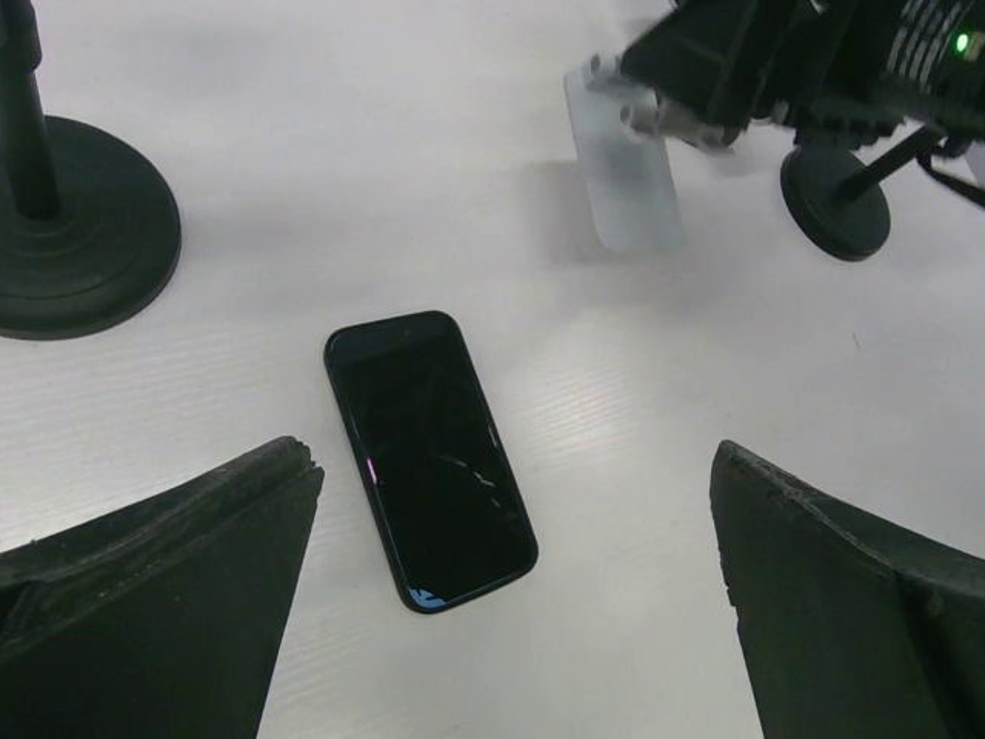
Is the phone to the right or left of the gripper in the image?
A. left
B. right

A.

Does the phone need to move down or up in the image so that it reaches the stand at 30,208?
A. up
B. down

A.

Horizontally, relative to the stand at 30,208, is the phone left or right in the picture?
A. left
B. right

B.

